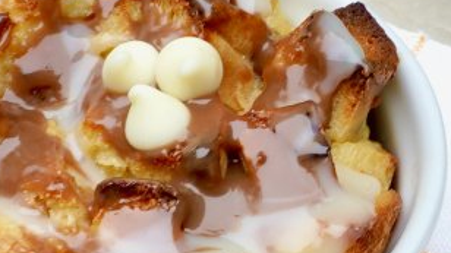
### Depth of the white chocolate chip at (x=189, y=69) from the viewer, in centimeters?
33.7

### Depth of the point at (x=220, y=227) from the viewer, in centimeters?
32.6

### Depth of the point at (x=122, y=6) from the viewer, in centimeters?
35.7

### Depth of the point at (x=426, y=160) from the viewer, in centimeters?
34.6

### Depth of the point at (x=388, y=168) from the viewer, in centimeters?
35.0

